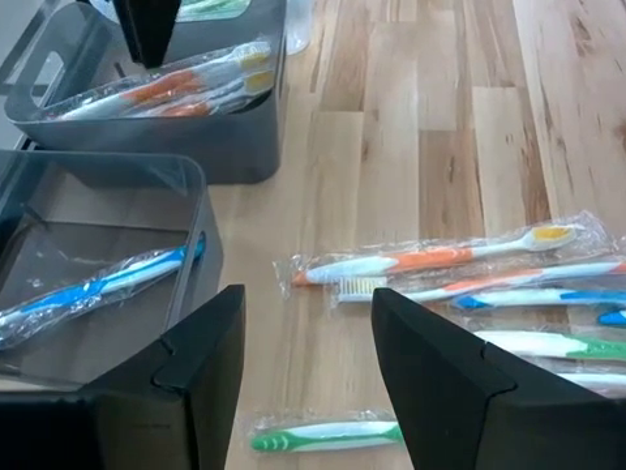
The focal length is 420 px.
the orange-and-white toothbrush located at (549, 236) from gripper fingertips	23.3cm
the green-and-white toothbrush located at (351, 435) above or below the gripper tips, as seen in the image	below
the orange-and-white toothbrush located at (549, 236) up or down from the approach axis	down
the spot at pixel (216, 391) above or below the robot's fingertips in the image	below
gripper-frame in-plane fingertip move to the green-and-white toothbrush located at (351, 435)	right 3.1cm, down 12.9cm
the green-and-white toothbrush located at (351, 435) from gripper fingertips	15.9cm
